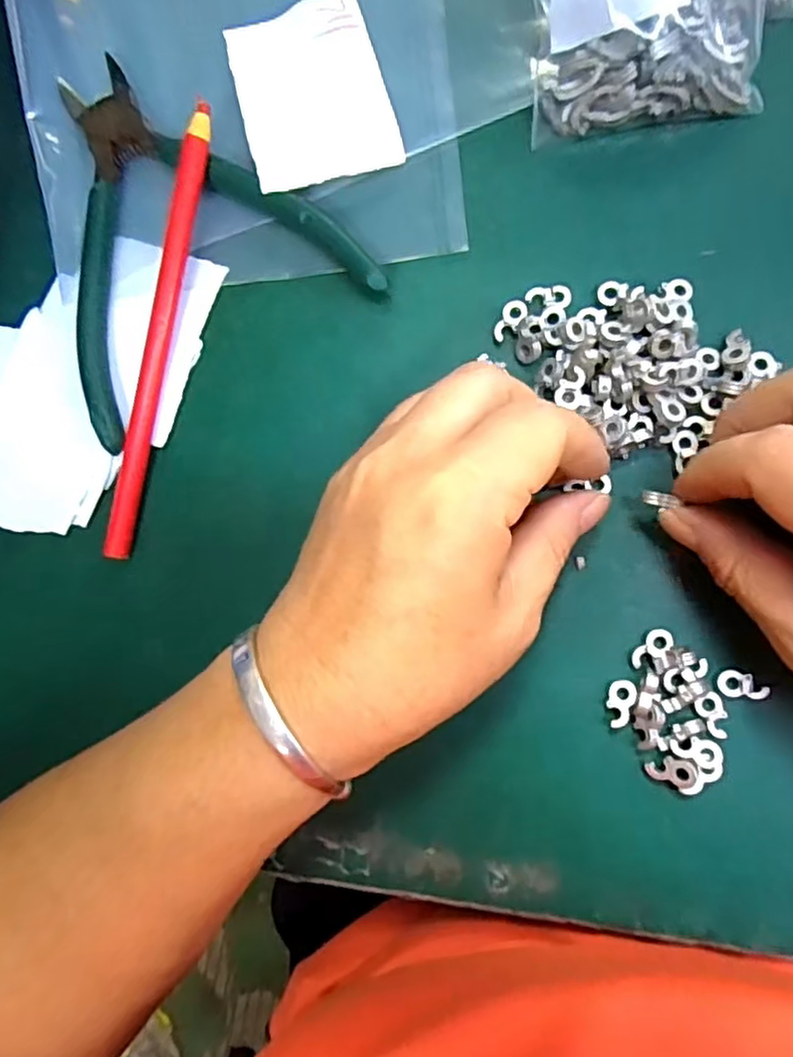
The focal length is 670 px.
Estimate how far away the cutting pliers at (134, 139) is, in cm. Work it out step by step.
Edge pixels: (106, 54), (114, 456)
Actual span parallel to the image plane ≈ 15.0 cm
Span in pixels = √((114 − 106)² + (456 − 54)²) = 402 px
Distance from the camera = focal length × actual span / span in pixels = 670 × 15.0 / 402 = 25.0 cm
